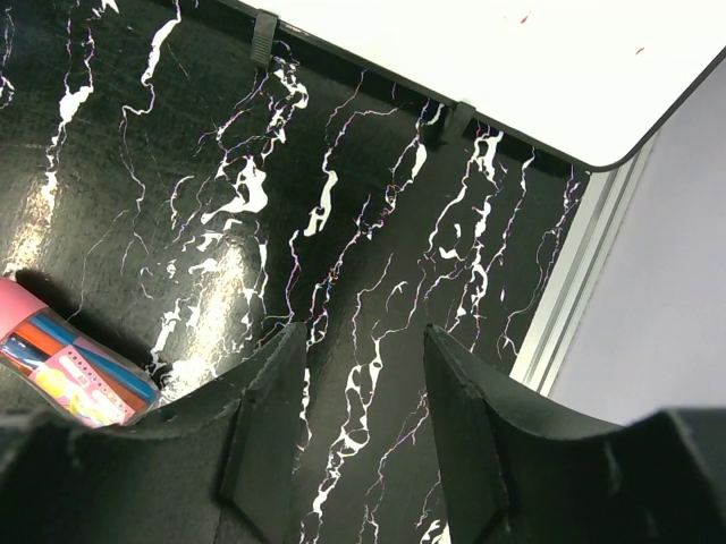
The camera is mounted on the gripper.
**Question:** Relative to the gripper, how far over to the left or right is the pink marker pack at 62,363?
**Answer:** Left 0.188 metres

